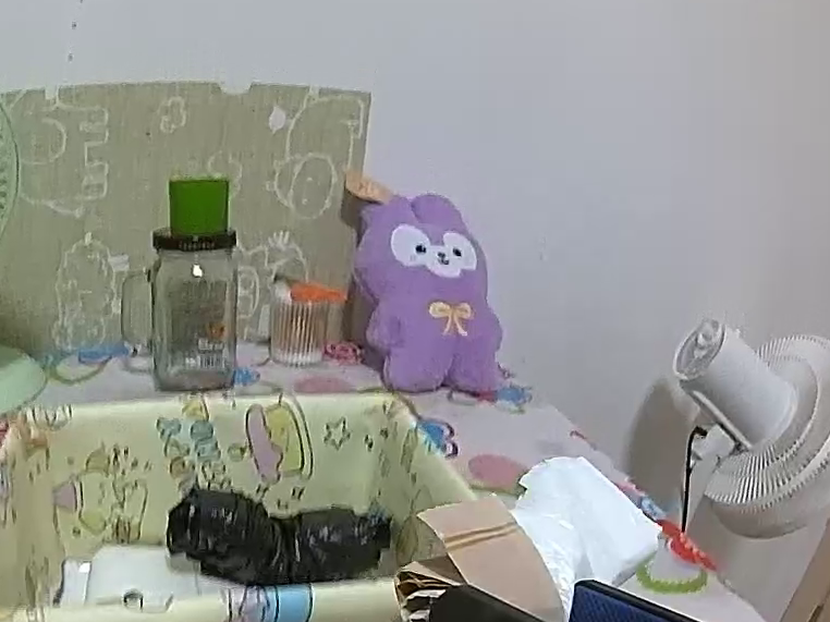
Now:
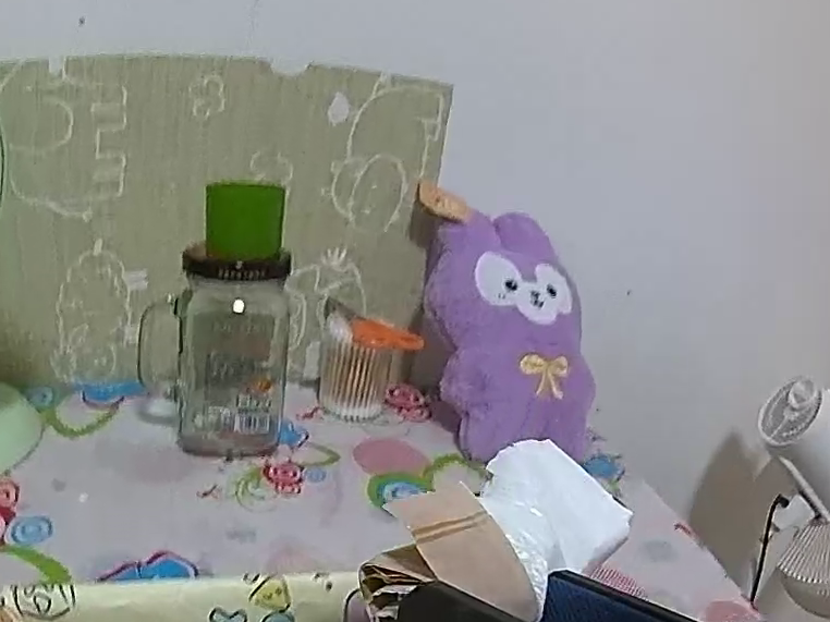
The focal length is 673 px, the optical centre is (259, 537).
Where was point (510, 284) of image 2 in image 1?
[420, 248]
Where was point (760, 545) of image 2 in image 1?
[685, 474]
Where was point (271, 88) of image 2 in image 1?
[222, 105]
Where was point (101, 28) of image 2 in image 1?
[86, 63]
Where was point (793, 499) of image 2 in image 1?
[711, 429]
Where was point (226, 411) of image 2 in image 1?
[191, 358]
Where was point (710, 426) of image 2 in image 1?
[637, 376]
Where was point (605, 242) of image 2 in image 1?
[514, 214]
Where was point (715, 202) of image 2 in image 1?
[616, 173]
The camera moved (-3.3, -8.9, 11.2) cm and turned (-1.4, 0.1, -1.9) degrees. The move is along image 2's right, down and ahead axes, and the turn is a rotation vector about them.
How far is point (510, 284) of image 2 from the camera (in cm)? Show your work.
In image 1: (420, 248)
Lens distortion: too large to triangulate
Depth ≈ 47.2 cm
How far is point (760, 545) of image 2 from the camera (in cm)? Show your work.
In image 1: (685, 474)
Lens distortion: too large to triangulate
Depth ≈ 61.3 cm
